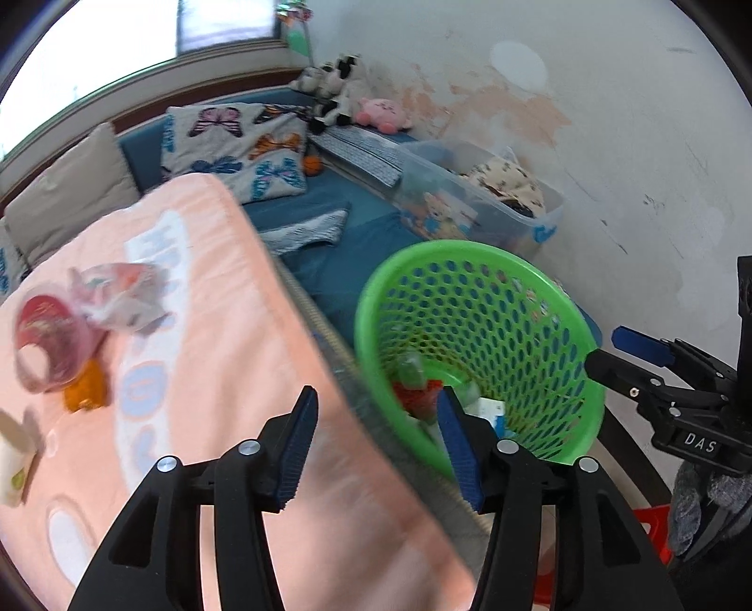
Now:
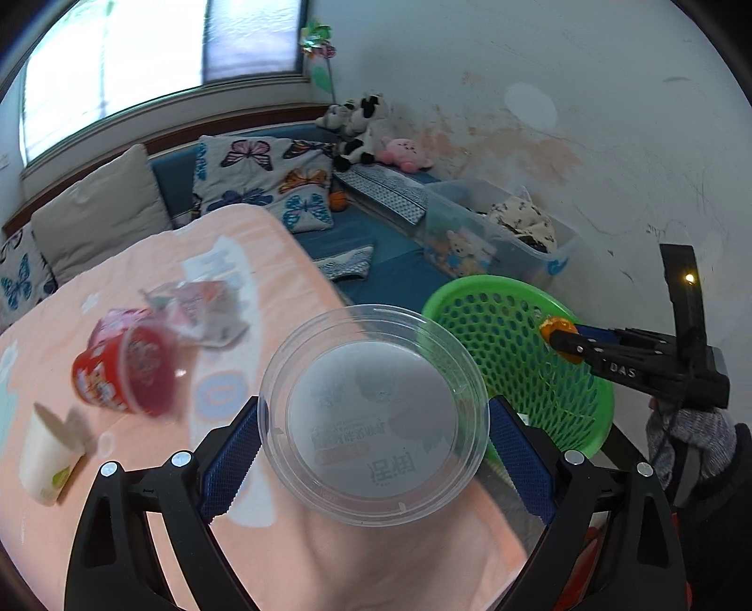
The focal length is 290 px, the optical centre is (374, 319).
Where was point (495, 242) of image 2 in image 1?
[476, 205]
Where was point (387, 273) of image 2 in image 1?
[359, 238]
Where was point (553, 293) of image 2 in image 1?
[538, 263]
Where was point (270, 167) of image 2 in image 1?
[240, 133]
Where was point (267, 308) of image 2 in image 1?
[196, 287]
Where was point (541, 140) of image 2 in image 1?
[529, 100]
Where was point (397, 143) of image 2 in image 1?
[374, 104]
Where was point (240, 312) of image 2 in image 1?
[167, 294]
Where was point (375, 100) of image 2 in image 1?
[352, 61]
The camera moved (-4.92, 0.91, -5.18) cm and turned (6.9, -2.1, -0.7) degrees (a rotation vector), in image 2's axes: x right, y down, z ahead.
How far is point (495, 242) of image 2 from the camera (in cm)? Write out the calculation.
Same point in image 1: (476, 205)
Lens distortion: too large to triangulate
Depth ~ 68.0 cm
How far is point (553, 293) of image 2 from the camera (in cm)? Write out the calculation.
Same point in image 1: (538, 263)
Lens distortion: too large to triangulate
Depth ~ 86.3 cm
